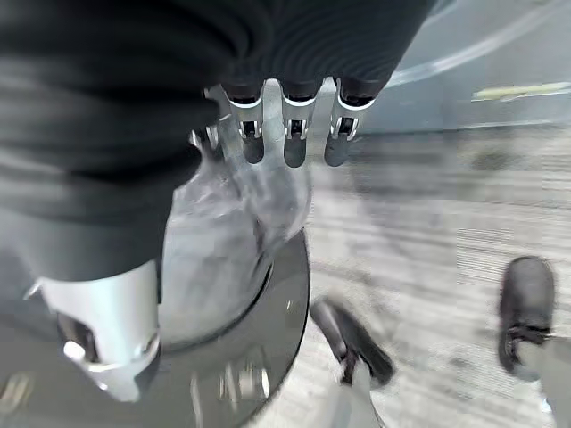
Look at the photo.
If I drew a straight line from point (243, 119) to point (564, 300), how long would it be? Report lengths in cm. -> 54.2 centimetres
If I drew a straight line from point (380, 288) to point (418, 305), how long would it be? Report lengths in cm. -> 6.9 centimetres
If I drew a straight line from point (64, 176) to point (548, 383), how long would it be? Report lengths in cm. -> 52.8 centimetres
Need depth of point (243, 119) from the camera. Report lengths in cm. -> 15.7 centimetres
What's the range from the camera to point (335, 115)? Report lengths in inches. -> 5.9 inches
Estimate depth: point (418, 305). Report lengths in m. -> 0.509 metres
